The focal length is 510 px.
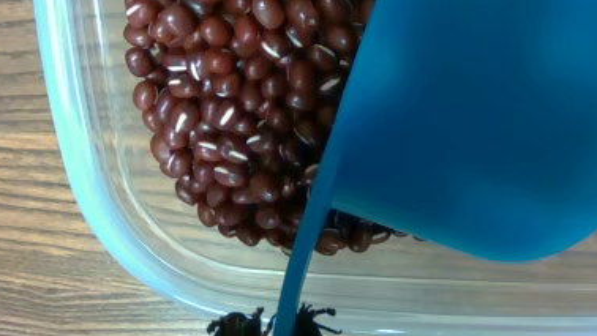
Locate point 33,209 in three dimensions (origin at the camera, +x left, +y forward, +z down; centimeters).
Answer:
(10.7, 20.4, 1.7)

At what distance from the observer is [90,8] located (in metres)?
0.101

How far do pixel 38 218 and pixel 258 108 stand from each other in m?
0.140

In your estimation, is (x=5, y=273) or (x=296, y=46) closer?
(x=296, y=46)

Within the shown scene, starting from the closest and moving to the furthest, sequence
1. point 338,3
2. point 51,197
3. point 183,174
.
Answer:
point 338,3 < point 183,174 < point 51,197

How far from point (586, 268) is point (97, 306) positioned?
197 mm

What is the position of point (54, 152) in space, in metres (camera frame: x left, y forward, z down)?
(0.094, 0.193, -0.006)

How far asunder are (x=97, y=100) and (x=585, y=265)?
0.177 meters

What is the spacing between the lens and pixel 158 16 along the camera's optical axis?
107 millimetres

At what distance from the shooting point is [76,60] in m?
0.102

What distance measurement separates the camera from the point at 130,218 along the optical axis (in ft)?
0.385

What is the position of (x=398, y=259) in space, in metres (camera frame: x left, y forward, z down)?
(-0.038, 0.196, 0.035)

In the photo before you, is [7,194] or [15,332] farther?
[15,332]

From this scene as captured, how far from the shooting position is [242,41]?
105 millimetres

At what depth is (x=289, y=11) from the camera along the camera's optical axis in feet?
0.341

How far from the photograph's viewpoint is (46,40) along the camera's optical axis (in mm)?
98

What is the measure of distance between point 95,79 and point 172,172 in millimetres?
30

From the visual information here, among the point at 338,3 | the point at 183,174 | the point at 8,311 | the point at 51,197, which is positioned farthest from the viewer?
the point at 8,311

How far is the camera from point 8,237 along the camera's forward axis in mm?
211

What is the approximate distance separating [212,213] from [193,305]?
0.073ft

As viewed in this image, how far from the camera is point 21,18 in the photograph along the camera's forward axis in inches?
6.80

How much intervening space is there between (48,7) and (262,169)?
5.5cm

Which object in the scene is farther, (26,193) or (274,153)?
(26,193)
